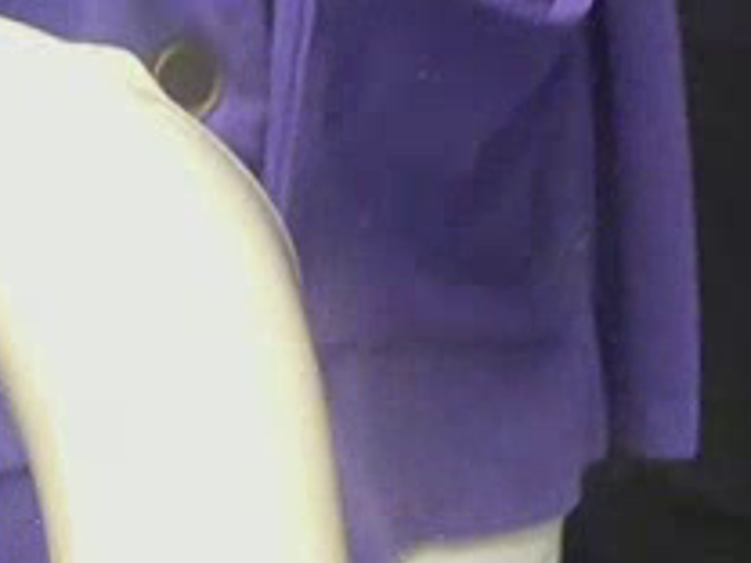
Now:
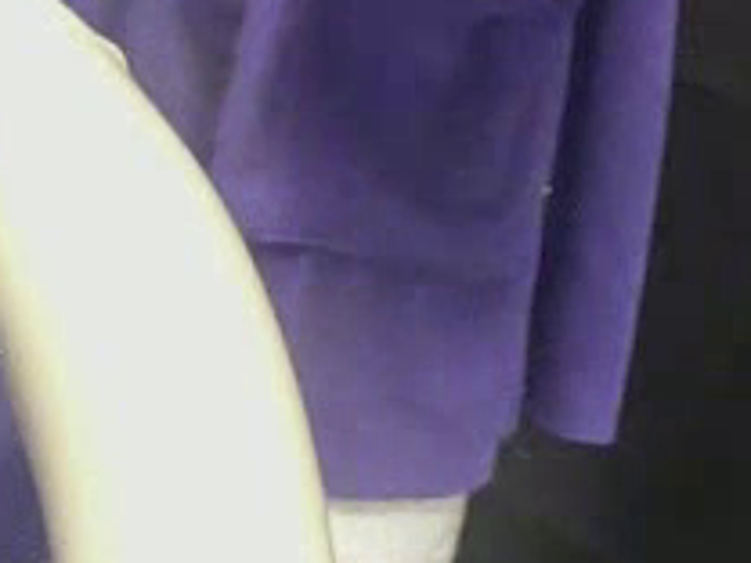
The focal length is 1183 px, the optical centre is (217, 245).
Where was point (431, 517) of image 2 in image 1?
[527, 545]
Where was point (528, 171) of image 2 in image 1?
[567, 233]
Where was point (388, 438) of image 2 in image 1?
[470, 486]
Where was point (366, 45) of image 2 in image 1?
[378, 163]
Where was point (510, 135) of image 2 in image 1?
[540, 207]
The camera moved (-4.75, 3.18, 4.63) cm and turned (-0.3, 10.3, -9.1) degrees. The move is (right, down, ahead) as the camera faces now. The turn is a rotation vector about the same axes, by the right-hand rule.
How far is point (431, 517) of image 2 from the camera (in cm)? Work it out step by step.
In image 1: (527, 545)
Lens distortion: too large to triangulate
Estimated depth ≈ 38.8 cm
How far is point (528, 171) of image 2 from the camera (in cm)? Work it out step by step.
In image 1: (567, 233)
Lens distortion: too large to triangulate
Estimated depth ≈ 34.5 cm
